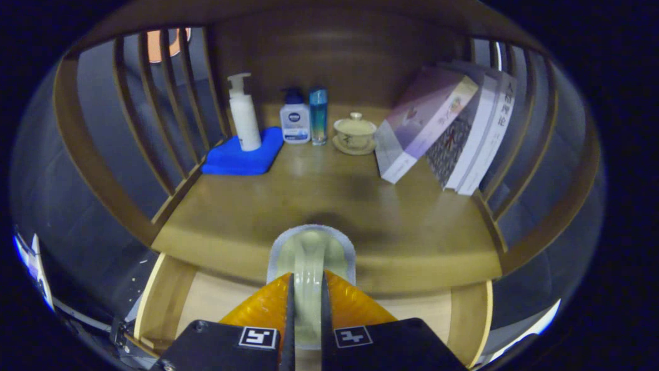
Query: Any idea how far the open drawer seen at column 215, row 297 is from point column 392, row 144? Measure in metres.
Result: About 0.42 m apart.
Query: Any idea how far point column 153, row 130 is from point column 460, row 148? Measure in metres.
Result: About 0.47 m apart.
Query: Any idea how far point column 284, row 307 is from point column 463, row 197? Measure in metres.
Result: About 0.34 m apart.
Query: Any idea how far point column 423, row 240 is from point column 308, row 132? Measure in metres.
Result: About 0.31 m apart.
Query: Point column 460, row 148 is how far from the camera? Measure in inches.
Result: The depth is 10 in.
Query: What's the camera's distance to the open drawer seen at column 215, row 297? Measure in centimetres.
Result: About 24 cm from the camera.
